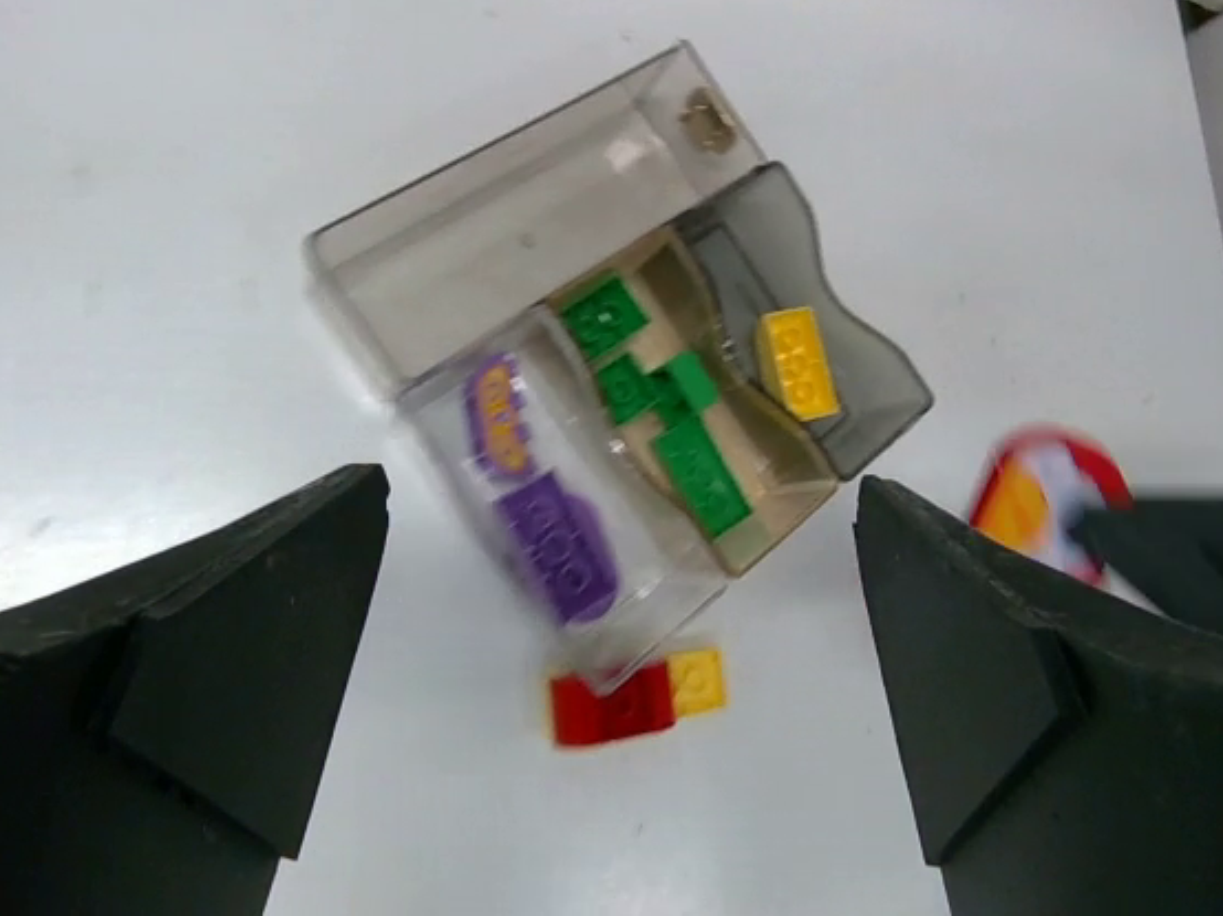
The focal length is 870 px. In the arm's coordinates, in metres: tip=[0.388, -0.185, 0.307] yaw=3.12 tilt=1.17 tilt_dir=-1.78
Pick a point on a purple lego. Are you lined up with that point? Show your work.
Purple lego: pixel (555, 528)
Spot straight below the gripper: (386, 569)
Gap right in the picture ≈ 0.067 m
Gap up in the picture ≈ 0.018 m
Picture right, in the arm's axes = (cos(yaw), sin(yaw)) = (cos(3.12), sin(3.12)) = (-1.000, 0.022)
Picture up, in the arm's axes = (-sin(yaw), cos(yaw)) = (-0.022, -1.000)
Move = gap right × picture right + gap up × picture up = 0.067 × (-1.000, 0.022) + 0.018 × (-0.022, -1.000) = (-0.067, -0.017) m
Goal = tip + move = (0.388, -0.185) + (-0.067, -0.017) = (0.321, -0.202) m
Length of the move = √((-0.067)² + (-0.017)²) = 0.069 m
Lined up (within 0.02 m)? 0.069 ≥ 0.02, so no
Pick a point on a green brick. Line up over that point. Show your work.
Green brick: pixel (703, 480)
Spot straight below the gripper: (386, 569)
Gap right in the picture ≈ 0.160 m
Gap up in the picture ≈ 0.051 m
Picture right, in the arm's axes = (cos(yaw), sin(yaw)) = (cos(3.12), sin(3.12)) = (-1.000, 0.022)
Picture up, in the arm's axes = (-sin(yaw), cos(yaw)) = (-0.022, -1.000)
Move = gap right × picture right + gap up × picture up = 0.160 × (-1.000, 0.022) + 0.051 × (-0.022, -1.000) = (-0.161, -0.047) m
Goal = tip + move = (0.388, -0.185) + (-0.161, -0.047) = (0.227, -0.232) m
Length of the move = √((-0.161)² + (-0.047)²) = 0.168 m
Lined up already (within 0.02 m)? 0.168 ≥ 0.02, so no
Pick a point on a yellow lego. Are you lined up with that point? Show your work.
Yellow lego: pixel (698, 678)
Spot straight below the gripper: (386, 569)
Gap right in the picture ≈ 0.161 m
Gap up in the picture ≈ -0.052 m
Picture right, in the arm's axes = (cos(yaw), sin(yaw)) = (cos(3.12), sin(3.12)) = (-1.000, 0.022)
Picture up, in the arm's axes = (-sin(yaw), cos(yaw)) = (-0.022, -1.000)
Move = gap right × picture right + gap up × picture up = 0.161 × (-1.000, 0.022) + (-0.052) × (-0.022, -1.000) = (-0.160, 0.056) m
Goal = tip + move = (0.388, -0.185) + (-0.160, 0.056) = (0.228, -0.129) m
Length of the move = √((-0.160)² + 0.056²) = 0.170 m
Lined up (within 0.02 m)? 0.170 ≥ 0.02, so no
